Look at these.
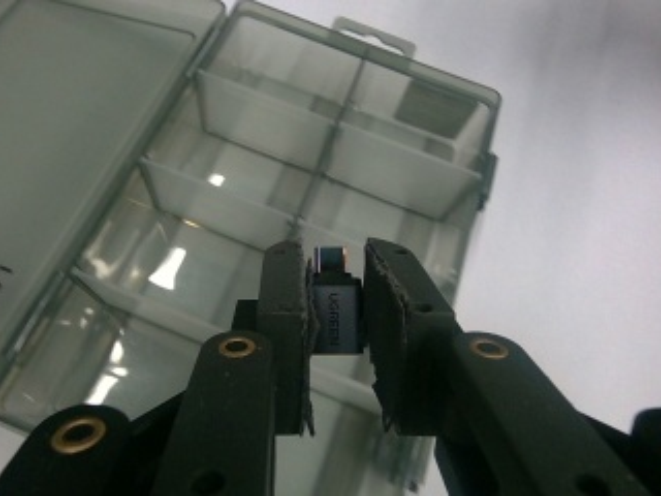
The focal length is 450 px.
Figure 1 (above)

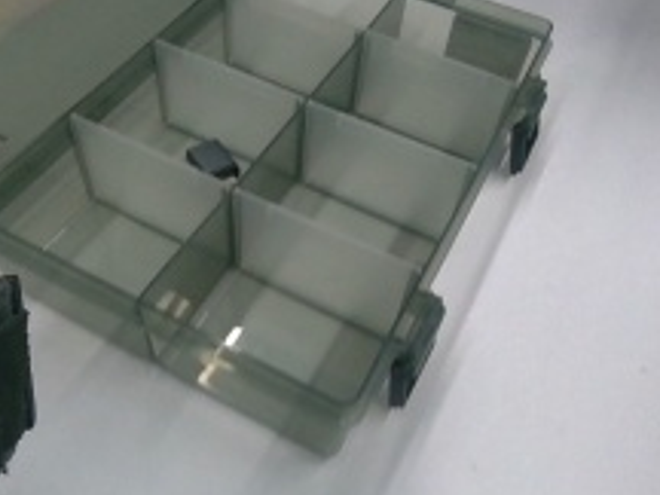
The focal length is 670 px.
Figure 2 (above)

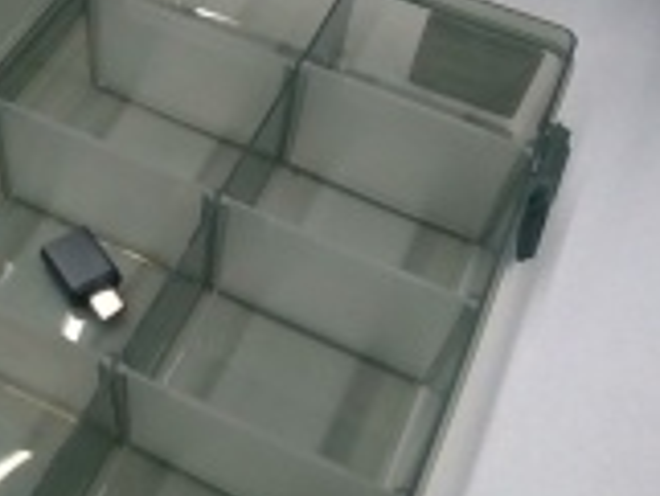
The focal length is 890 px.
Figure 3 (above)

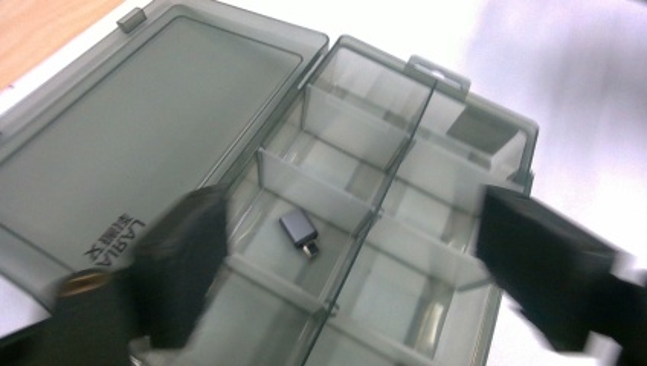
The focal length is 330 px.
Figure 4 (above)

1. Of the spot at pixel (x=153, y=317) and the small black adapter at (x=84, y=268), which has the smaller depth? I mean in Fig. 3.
the spot at pixel (x=153, y=317)
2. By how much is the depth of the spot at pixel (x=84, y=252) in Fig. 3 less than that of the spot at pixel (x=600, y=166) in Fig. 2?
6cm
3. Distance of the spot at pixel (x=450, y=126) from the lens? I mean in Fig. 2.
27cm
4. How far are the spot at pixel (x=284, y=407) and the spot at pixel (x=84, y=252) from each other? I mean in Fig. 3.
7cm
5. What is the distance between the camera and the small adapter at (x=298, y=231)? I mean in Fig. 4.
18cm
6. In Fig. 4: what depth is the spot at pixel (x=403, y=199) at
20cm
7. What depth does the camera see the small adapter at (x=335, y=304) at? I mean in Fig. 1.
9cm
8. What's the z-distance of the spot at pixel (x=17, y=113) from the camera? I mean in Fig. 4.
19cm
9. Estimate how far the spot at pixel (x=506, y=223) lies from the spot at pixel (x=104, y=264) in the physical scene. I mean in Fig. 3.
10cm
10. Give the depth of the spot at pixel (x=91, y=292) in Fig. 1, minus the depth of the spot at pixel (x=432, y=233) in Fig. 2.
-8cm
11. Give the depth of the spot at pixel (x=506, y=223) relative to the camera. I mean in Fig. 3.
22cm
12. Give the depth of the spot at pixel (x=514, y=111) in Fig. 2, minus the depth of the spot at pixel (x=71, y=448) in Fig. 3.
7cm
